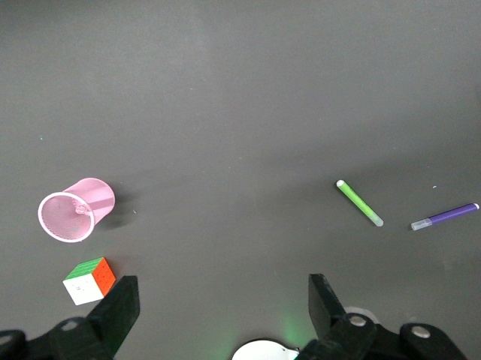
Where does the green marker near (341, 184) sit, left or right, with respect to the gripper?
right

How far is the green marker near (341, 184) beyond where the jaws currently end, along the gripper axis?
390 millimeters

